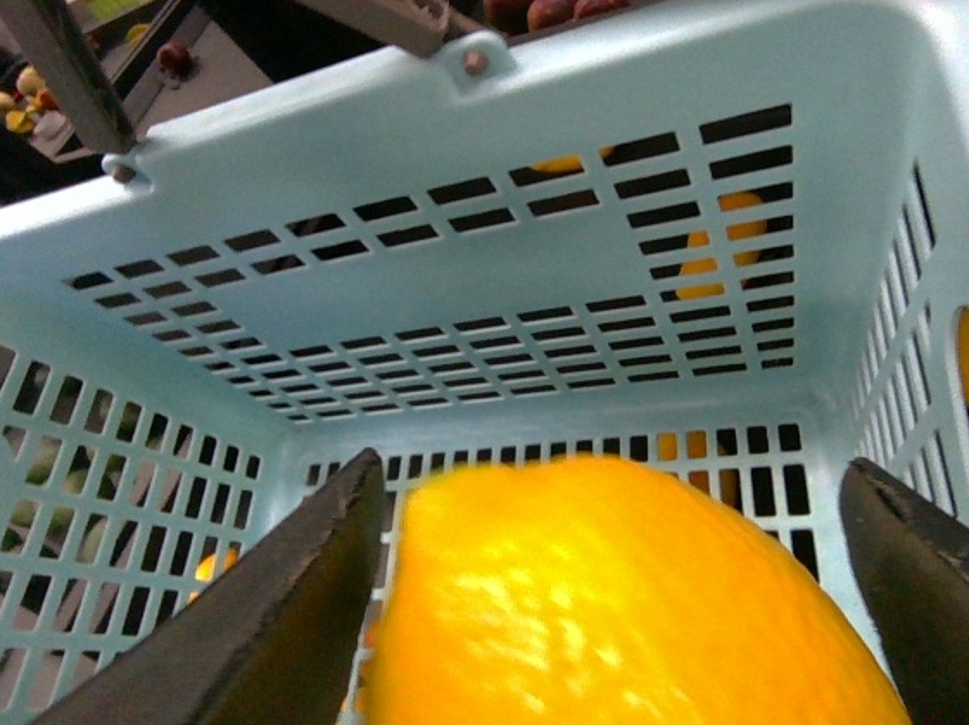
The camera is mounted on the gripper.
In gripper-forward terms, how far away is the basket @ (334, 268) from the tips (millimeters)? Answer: about 162 millimeters
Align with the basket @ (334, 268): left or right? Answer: left
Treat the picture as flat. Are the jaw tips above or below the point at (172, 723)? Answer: above
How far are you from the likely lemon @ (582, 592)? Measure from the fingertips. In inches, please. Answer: about 1.0 inches
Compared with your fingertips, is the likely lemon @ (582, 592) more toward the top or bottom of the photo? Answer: bottom
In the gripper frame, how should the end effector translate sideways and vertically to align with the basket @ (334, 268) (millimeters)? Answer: left by 92 millimeters, down by 43 millimeters
